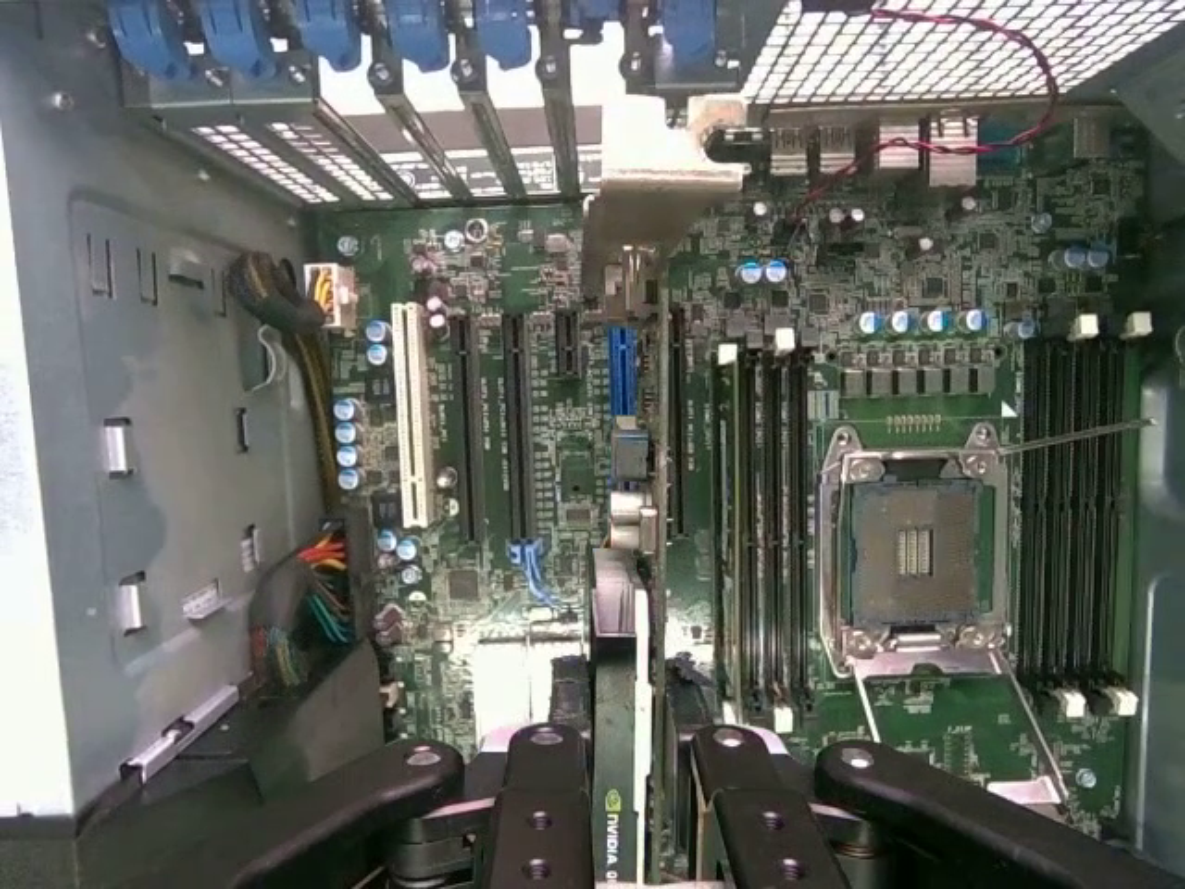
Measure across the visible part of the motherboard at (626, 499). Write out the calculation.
True size ≈ 31.2 cm
Edges: (352, 509), (1131, 482)
Size in the image = √((1131 - 352)² + (509 - 482)²) = 779 px
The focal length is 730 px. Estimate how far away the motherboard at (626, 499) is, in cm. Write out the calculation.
Distance = focal length · true size / size in the image = 730 · 31.2 / 779 = 29.2 cm
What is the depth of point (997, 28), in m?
0.169
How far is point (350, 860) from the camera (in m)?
0.086
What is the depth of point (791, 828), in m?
0.081
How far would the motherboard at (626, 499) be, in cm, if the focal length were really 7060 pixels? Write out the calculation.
Distance = focal length · true size / size in the image = 7060 · 31.2 / 779 = 282.8 cm
